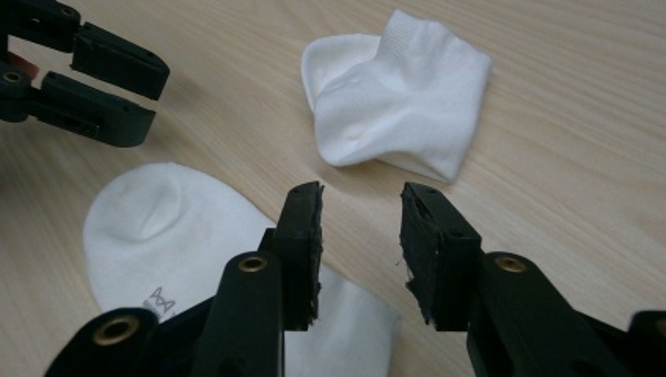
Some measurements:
How far into the scene is pixel (374, 223), counting from the camera? Report lengths in mm. A rough figure will do. Number only.
=> 163
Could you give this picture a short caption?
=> Robot grippers above a laundry task
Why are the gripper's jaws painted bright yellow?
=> The gripper's jaws are actually black, not yellow.
how far apart pixel (259, 168) and the crumpled sock seen at (401, 98)
Report lengths in mm. A rough figure will do. Number only.
=> 83
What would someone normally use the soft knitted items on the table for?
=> They are socks, normally worn on the feet to keep them warm and comfortable.
distance pixel (79, 145) and the flat sock seen at (165, 228)
Report lengths in mm. A rough figure will do. Number only.
=> 90
